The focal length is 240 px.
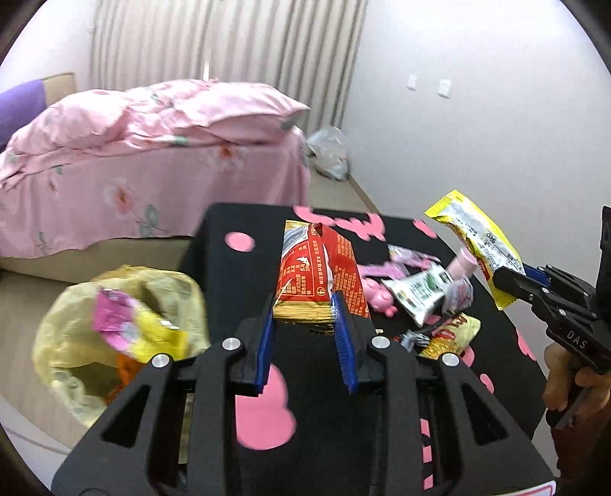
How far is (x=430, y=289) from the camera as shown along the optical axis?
310 millimetres

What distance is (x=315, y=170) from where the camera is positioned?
2020 millimetres

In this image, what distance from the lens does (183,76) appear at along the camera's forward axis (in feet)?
5.146

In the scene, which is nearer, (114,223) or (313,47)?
(114,223)

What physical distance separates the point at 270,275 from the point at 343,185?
5.634 feet

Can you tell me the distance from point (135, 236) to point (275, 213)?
46.0 centimetres

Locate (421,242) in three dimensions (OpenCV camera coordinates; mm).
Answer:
(269, -2, 485)

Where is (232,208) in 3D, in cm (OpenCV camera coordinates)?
(-12.4, -6.1, 39.9)

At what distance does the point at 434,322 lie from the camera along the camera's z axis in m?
0.292

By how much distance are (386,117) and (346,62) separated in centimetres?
98.1

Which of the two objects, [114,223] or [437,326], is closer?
[437,326]

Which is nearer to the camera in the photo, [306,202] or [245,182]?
[245,182]

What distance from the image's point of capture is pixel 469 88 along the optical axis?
0.655 m

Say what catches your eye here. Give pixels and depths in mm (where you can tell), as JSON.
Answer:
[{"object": "yellow wrapper", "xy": [474, 237], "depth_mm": 163}, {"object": "pink bed", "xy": [133, 160], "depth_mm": 435}, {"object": "clear plastic bag", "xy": [328, 152]}, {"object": "black table", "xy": [316, 381], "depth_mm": 195}, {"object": "yellow trash bag", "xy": [76, 343]}]

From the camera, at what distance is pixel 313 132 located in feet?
7.145

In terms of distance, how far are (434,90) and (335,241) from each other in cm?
125.6

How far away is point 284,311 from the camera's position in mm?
99

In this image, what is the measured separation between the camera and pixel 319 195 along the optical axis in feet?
5.455
